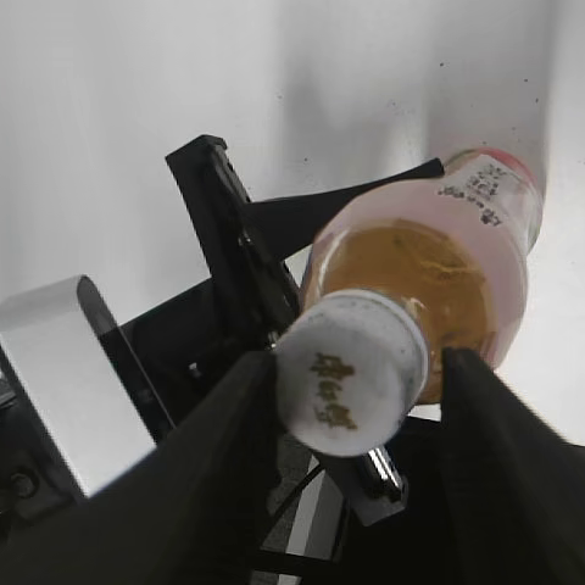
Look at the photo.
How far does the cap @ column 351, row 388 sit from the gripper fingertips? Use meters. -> 0.017m, roughly.
